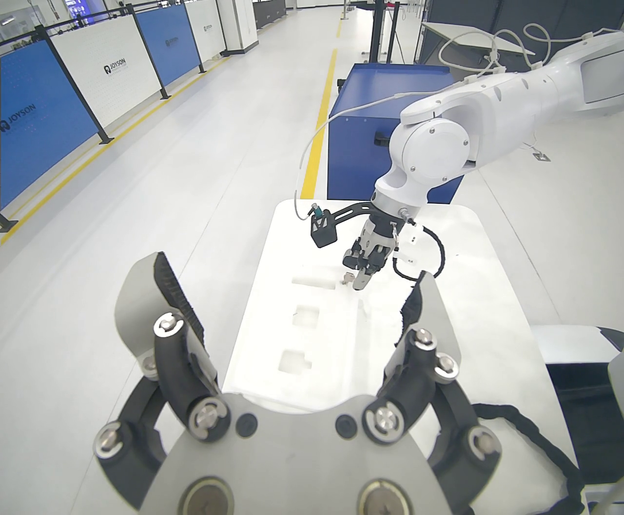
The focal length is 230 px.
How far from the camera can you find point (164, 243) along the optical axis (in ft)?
5.02

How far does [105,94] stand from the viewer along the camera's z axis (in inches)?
99.82

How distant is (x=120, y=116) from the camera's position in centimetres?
280.1

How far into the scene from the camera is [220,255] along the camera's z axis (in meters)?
1.44

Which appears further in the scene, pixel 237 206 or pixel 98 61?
pixel 98 61

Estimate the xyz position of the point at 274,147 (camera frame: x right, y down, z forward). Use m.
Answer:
(-0.232, -1.098, 2.222)

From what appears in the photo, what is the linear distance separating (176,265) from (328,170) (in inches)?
43.77

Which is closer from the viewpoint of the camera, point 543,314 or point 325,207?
point 325,207

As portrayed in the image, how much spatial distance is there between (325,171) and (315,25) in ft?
22.44

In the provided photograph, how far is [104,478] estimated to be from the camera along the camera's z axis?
79.1 cm

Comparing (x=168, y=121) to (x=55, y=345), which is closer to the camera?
(x=55, y=345)

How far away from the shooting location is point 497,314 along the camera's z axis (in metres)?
0.47

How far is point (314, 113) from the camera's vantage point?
2.63 meters

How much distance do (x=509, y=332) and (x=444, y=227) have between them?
0.31 m

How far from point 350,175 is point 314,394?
639 millimetres

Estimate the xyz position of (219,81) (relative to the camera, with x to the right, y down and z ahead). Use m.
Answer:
(-1.321, -2.996, 3.754)

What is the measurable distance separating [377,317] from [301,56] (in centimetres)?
553.7

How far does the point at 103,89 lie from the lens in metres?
2.50

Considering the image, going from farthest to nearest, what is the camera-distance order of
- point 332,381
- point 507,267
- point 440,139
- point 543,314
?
1. point 507,267
2. point 543,314
3. point 332,381
4. point 440,139

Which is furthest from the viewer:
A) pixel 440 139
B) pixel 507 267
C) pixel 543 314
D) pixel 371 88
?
pixel 507 267

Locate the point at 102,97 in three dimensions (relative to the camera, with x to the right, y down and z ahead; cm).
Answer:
(-228.3, -191.1, 251.1)

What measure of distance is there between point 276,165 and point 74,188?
6.346ft

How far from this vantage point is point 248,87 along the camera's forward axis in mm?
3412
